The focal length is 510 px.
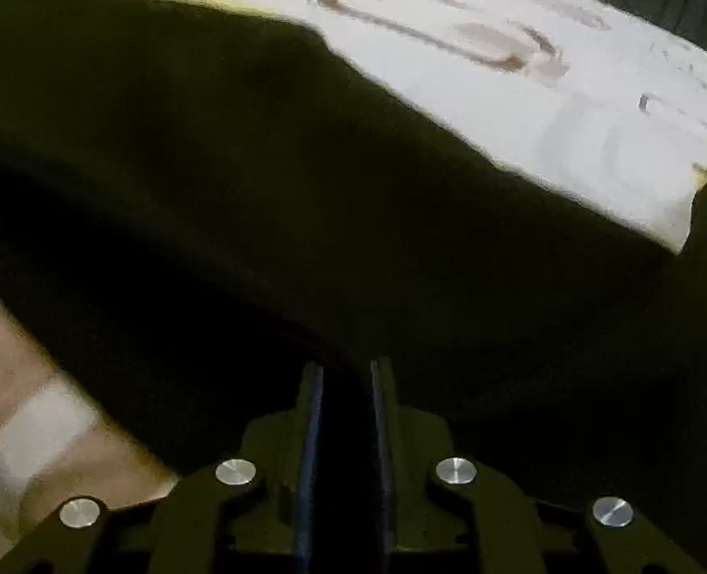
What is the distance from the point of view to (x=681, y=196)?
0.329 meters

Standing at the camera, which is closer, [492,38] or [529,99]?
[529,99]

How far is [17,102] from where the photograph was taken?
198mm

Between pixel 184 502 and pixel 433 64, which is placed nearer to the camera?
pixel 184 502

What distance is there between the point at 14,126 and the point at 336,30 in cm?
31.7

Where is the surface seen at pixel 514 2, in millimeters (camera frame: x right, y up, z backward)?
(293, 507, -773)

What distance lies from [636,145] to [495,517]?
1.382 feet

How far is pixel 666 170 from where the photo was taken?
0.360m

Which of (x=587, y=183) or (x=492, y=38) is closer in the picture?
(x=587, y=183)

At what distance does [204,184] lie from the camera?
0.190m

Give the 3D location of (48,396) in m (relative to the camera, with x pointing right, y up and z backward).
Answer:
(-0.087, -0.033, -0.125)

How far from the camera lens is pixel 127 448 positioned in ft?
0.405

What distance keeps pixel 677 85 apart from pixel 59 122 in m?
0.828

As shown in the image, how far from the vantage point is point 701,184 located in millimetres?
365

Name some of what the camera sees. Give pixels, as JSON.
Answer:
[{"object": "pants", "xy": [266, 177]}]

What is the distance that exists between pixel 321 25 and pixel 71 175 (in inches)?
12.83

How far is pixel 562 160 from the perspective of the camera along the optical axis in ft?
1.033

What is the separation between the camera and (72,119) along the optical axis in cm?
19.6
